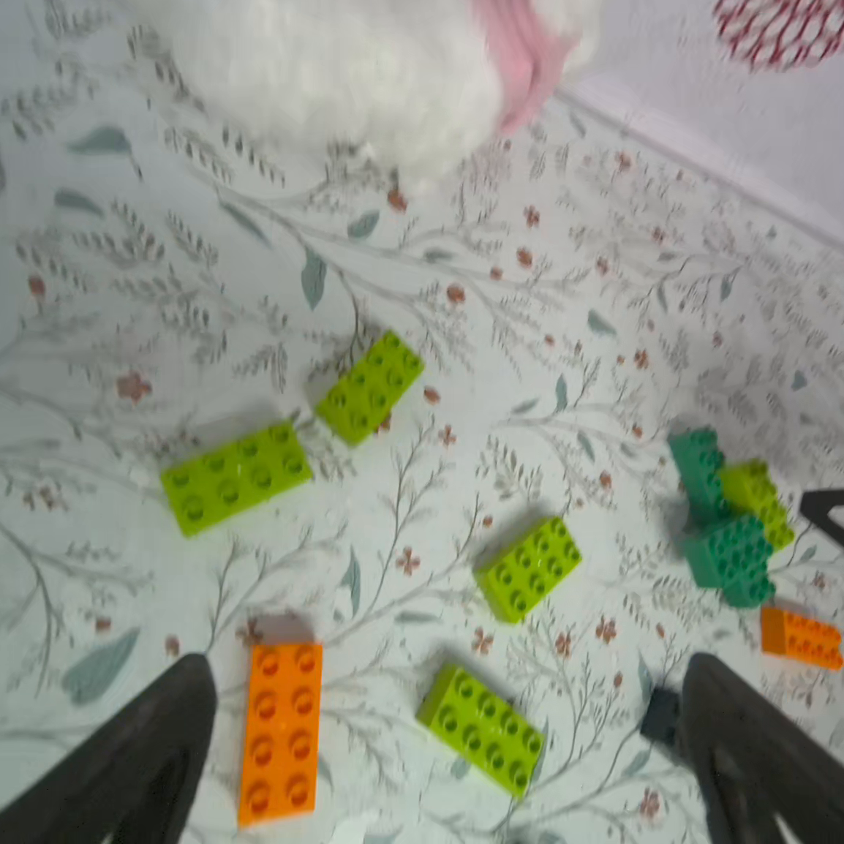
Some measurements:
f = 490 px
How far forward until the jaws are level with the base green brick located at <529, 567>? -> 15.6 cm along the approach axis.
With respect to the gripper, is the orange lego brick located at <286, 668> located on the left or on the right? -> Looks like left.
From this vantage point, how far off is the lime green brick located at <466, 714>? -> Looks like 25.6 cm.
Looking at the wrist camera feed, what's the up/down separation between the lime green brick located at <466, 714> and the gripper's pointing line? -> Shift 16.4 cm down to line up.
How far to the side of the end effector does the base green brick located at <529, 567> lie? -> Just about 4.5 cm to the right.
Moving forward 4.7 cm along where it's aimed, does the hand stay short of the orange lego brick located at <286, 668>? (Y/N) -> Y.
